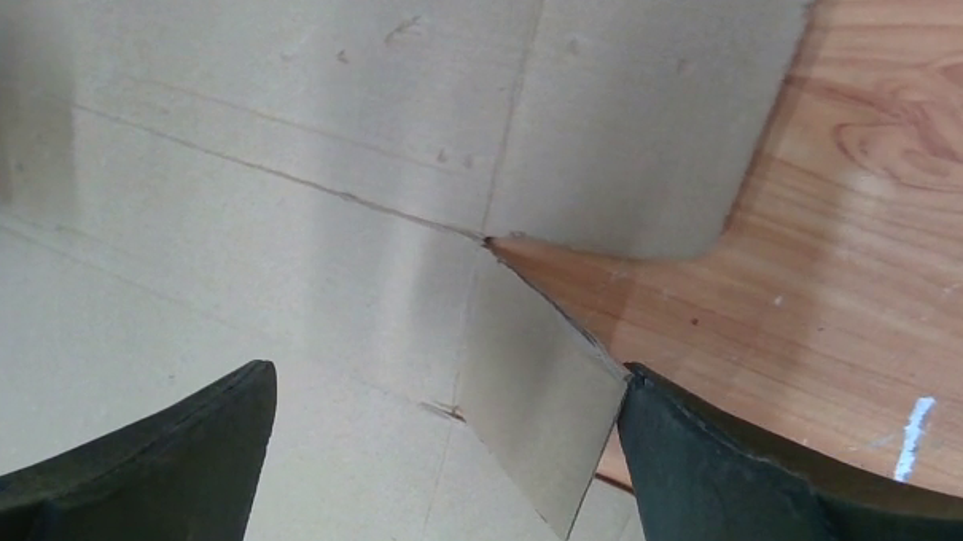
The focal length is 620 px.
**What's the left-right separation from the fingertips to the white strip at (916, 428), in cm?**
right 12.0

